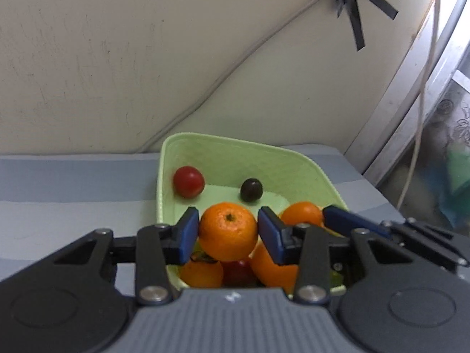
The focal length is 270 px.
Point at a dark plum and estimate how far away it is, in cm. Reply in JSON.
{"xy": [251, 190], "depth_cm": 26.7}
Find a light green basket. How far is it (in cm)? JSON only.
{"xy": [226, 143], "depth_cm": 26.8}
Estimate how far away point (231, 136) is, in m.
0.344
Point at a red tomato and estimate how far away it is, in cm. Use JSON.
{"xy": [189, 181], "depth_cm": 23.8}
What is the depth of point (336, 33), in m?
0.301
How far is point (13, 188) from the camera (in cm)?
18.0
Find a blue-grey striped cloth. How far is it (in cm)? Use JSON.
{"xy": [46, 191], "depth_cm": 19.6}
